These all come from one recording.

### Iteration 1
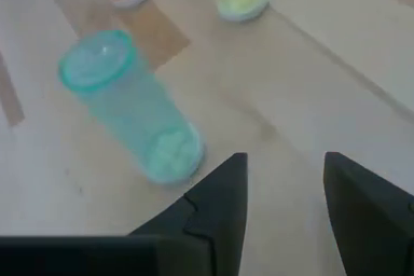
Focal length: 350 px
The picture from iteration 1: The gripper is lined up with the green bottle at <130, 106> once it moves 0.046 m left and 0.019 m up.

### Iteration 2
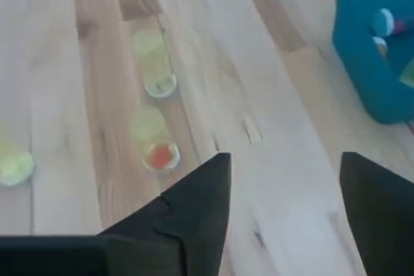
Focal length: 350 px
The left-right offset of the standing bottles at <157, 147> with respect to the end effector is 0.084 m left.

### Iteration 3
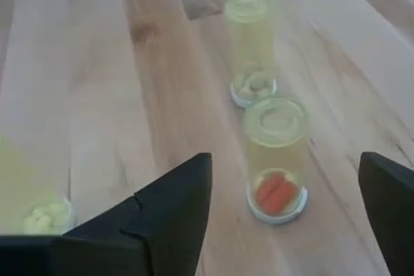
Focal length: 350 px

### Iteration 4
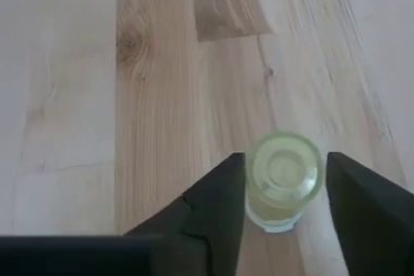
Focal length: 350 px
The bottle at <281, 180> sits 0.009 m from the gripper's fingertips.

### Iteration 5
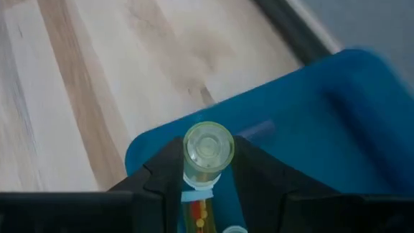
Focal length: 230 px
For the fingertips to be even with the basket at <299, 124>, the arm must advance 0.094 m.
